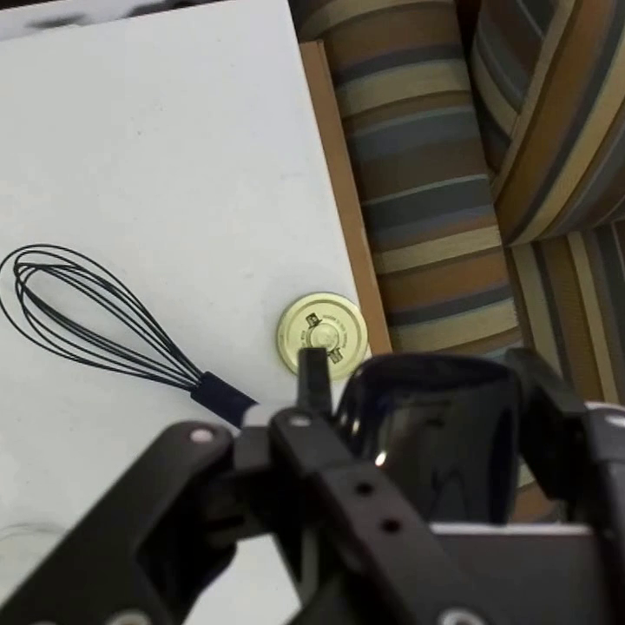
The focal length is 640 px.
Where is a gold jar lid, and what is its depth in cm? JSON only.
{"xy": [323, 319], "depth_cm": 45.9}
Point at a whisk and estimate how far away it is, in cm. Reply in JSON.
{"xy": [37, 318], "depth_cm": 43.1}
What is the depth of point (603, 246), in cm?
78.5
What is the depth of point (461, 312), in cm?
54.3
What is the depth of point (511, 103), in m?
0.531
